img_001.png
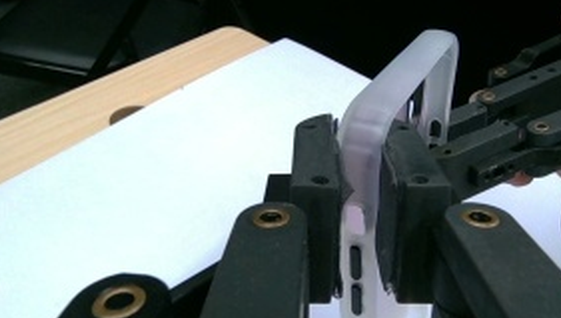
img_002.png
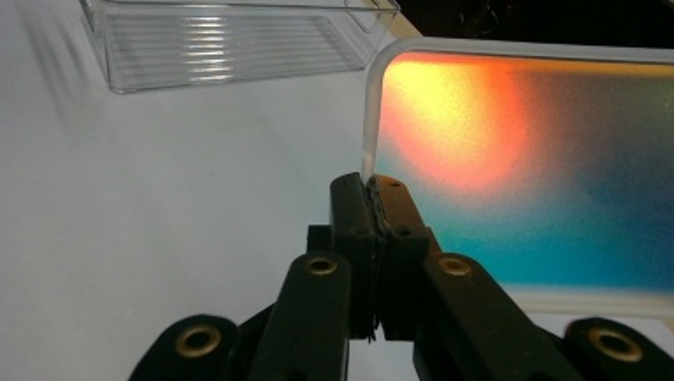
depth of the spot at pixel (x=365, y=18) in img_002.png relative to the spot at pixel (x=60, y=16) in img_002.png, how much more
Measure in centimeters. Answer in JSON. {"answer_cm": 10.1}
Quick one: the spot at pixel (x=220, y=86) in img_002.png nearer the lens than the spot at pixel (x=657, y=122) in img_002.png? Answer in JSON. {"answer": false}
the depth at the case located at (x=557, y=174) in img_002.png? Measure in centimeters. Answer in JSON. {"answer_cm": 9.4}
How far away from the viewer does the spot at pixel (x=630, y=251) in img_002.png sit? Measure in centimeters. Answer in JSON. {"answer_cm": 9.9}
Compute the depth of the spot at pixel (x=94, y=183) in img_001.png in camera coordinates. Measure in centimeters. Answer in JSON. {"answer_cm": 38.7}
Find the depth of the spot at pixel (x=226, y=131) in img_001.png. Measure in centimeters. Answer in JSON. {"answer_cm": 45.4}
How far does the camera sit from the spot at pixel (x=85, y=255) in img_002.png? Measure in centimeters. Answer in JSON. {"answer_cm": 20.2}
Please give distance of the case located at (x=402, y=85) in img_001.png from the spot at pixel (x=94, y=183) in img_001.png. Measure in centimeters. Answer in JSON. {"answer_cm": 34.4}
